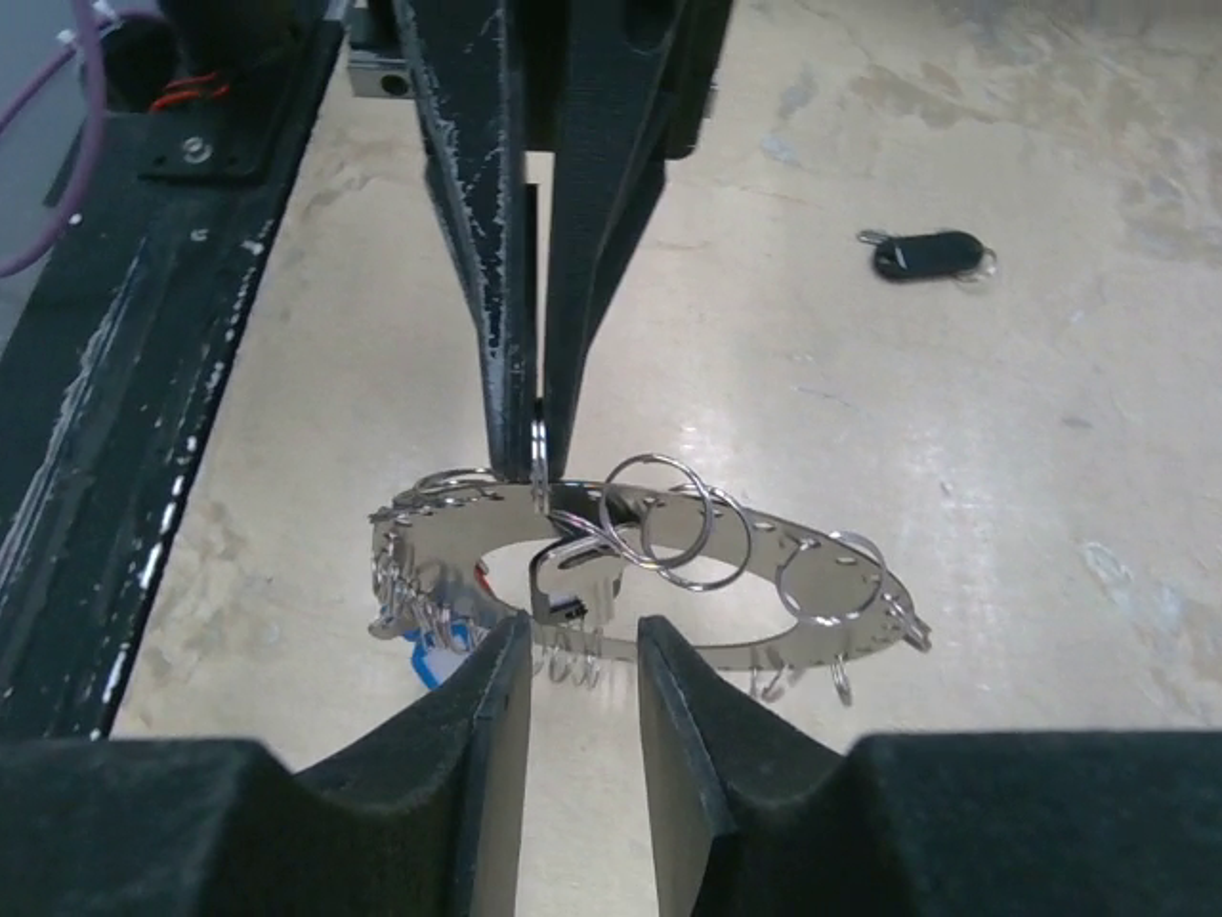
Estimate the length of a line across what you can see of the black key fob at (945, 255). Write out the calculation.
Actual size ~ 5.5 cm
Endpoints: (871, 255), (995, 255)
Apparent size = 995 - 871 = 124 px
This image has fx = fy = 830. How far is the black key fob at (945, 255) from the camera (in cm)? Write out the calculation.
Distance = focal length * actual size / apparent size = 830 * 5.5 / 124 = 36.8 cm
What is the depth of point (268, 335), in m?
0.391
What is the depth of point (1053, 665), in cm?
29.5
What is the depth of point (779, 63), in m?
0.438
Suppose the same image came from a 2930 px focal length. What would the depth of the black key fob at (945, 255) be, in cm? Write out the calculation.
Distance = focal length * actual size / apparent size = 2930 * 5.5 / 124 = 130.0 cm
